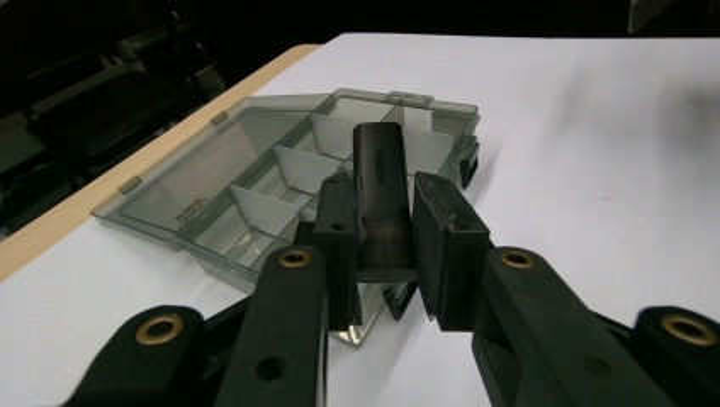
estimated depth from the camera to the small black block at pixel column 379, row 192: 104 millimetres
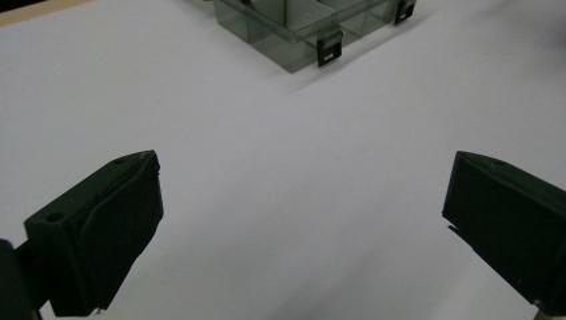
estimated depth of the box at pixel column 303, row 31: 233 millimetres
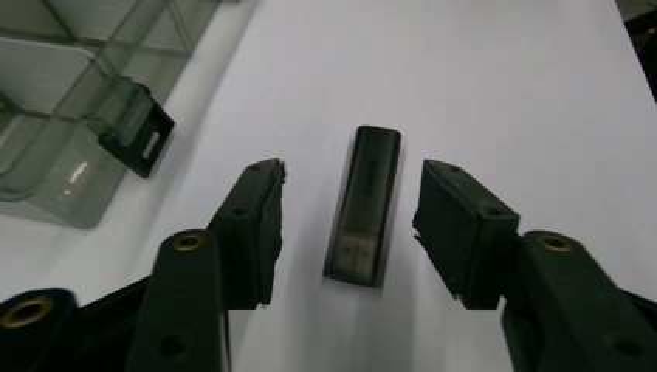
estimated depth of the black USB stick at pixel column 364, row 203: 121 millimetres
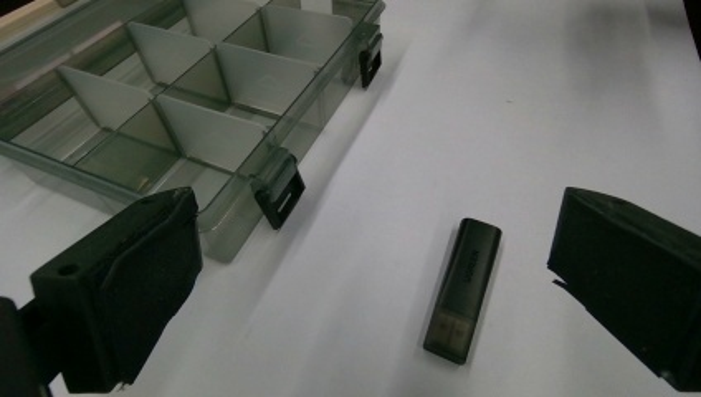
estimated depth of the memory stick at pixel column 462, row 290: 144 millimetres
